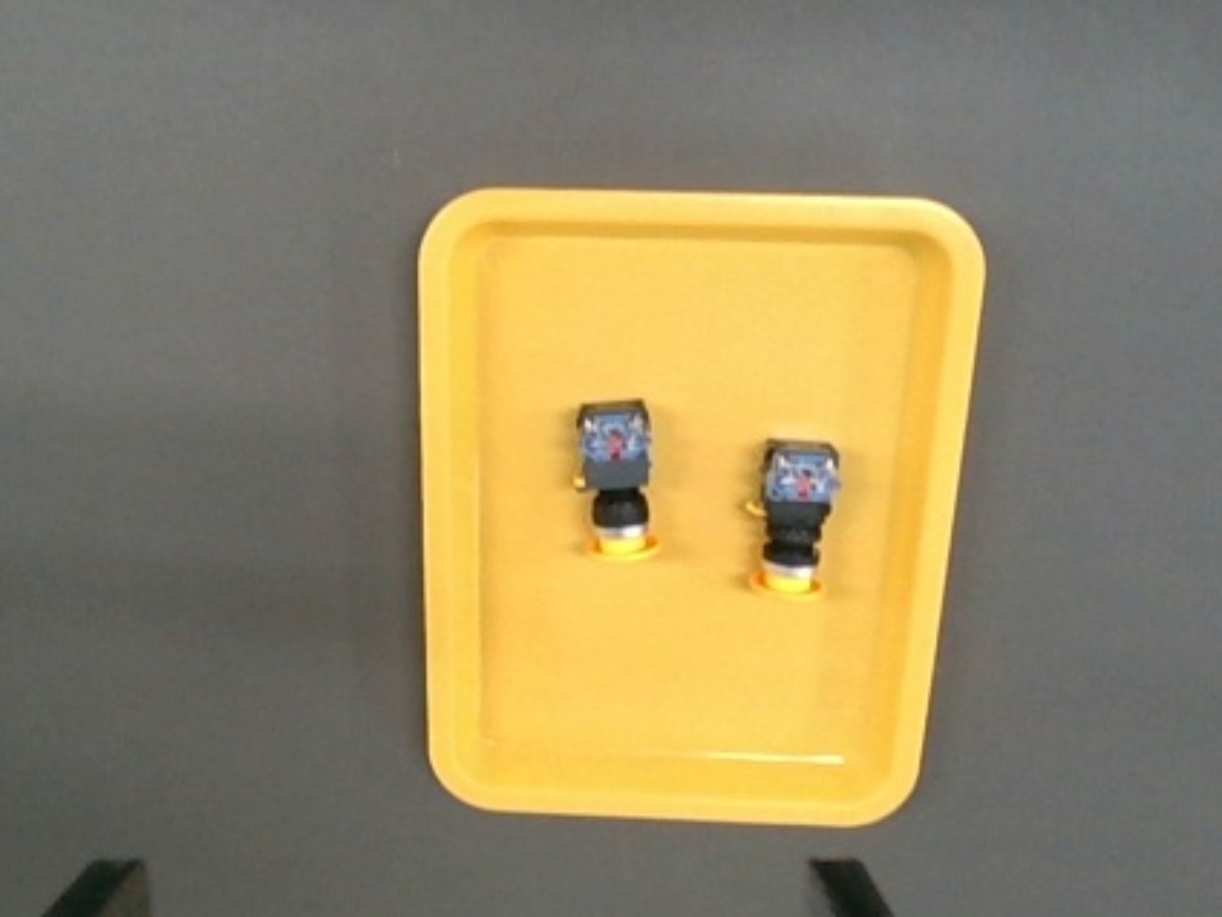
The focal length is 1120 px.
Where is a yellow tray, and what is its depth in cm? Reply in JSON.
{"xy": [647, 690], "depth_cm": 62.4}
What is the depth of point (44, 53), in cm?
54.5
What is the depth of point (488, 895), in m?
0.68
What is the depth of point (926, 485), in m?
0.55
